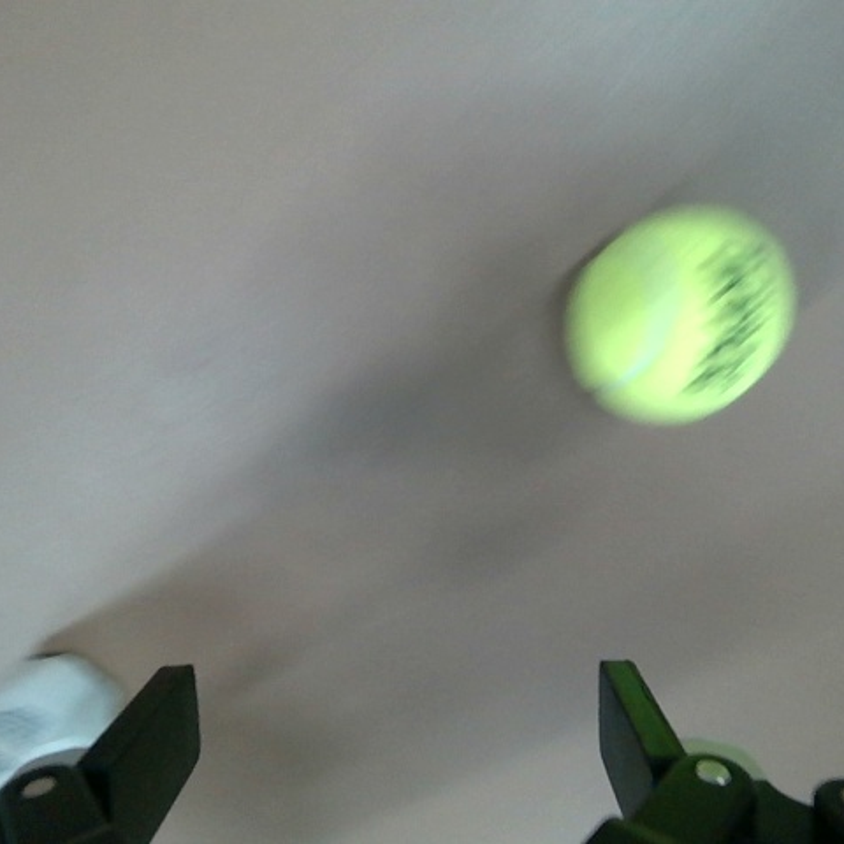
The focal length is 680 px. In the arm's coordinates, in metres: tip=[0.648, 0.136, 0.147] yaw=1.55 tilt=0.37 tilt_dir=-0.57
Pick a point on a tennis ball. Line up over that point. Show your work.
Tennis ball: pixel (679, 315)
Where the gripper would land: (483, 419)
Error right in the picture ~ 0.068 m
Error up in the picture ~ 0.064 m
Picture right, in the arm's axes = (cos(yaw), sin(yaw)) = (cos(1.55), sin(1.55)) = (0.021, 1.000)
Picture up, in the arm's axes = (-sin(yaw), cos(yaw)) = (-1.000, 0.021)
Move = error right * picture right + error up * picture up = 0.068 * (0.021, 1.000) + 0.064 * (-1.000, 0.021) = (-0.063, 0.069) m
New position = tip + move = (0.648, 0.136) + (-0.063, 0.069) = (0.585, 0.205) m
Distance to move = sqrt((-0.063)**2 + 0.069**2) = 0.093 m
Lined up before moving (within 0.02 m)? 0.093 >= 0.02, so no
